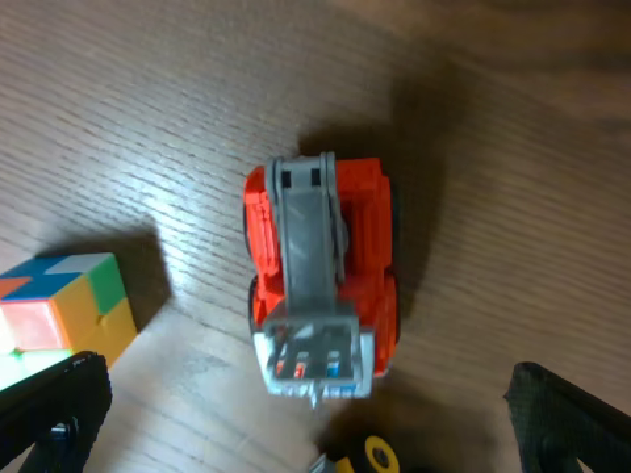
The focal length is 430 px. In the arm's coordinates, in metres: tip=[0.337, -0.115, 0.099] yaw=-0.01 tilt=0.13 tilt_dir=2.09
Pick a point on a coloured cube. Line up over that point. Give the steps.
Coloured cube: pixel (47, 313)
Where the gripper would land: (311, 329)
Gap right in the picture ≈ -0.110 m
Gap up in the picture ≈ -0.021 m, ignoring height (the point only appears above the landing spot because of the viewpoint)
Picture right, in the arm's axes = (cos(yaw), sin(yaw)) = (cos(-0.01), sin(-0.01)) = (1.000, -0.010)
Picture up, in the arm's axes = (-sin(yaw), cos(yaw)) = (0.010, 1.000)
Move = gap right × picture right + gap up × picture up = -0.110 × (1.000, -0.010) + (-0.021) × (0.010, 1.000) = (-0.110, -0.020) m
Goal = tip + move = (0.337, -0.115) + (-0.110, -0.020) = (0.227, -0.135) m
Distance to move = √((-0.110)² + (-0.020)²) = 0.112 m
Lined up before the move (within 0.02 m)? 0.112 ≥ 0.02, so no
